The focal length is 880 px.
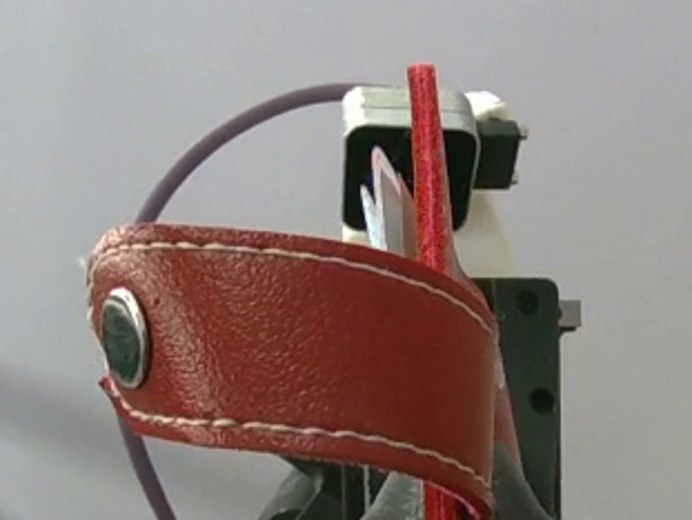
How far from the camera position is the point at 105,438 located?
724mm

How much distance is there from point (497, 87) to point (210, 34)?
21.4cm

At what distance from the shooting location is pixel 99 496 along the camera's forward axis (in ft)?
2.396

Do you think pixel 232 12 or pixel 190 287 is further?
pixel 232 12

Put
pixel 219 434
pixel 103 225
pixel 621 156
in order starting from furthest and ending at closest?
pixel 103 225 > pixel 621 156 > pixel 219 434

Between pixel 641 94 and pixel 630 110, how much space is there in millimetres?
14

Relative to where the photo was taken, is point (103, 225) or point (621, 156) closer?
point (621, 156)

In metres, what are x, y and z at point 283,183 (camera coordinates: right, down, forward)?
(-0.045, -0.056, 0.682)

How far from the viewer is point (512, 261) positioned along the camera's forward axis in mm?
644

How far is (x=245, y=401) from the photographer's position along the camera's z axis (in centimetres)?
9.0

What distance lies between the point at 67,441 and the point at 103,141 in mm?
241

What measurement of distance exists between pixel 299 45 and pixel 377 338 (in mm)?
605

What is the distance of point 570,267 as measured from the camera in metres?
0.672

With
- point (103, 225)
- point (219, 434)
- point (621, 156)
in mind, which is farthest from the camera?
point (103, 225)

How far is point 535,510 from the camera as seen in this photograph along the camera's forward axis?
10.4cm

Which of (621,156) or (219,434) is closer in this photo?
(219,434)

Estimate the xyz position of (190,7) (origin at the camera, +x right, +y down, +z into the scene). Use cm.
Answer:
(-11.0, -18.1, 68.0)

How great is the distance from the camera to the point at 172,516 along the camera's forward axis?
715mm

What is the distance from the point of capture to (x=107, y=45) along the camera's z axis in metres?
0.689

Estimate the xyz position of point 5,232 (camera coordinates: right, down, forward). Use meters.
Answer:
(-0.258, -0.019, 0.714)

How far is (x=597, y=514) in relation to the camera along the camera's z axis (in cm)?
68.7

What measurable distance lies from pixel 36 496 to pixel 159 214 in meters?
0.258

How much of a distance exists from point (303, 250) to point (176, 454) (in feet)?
2.152
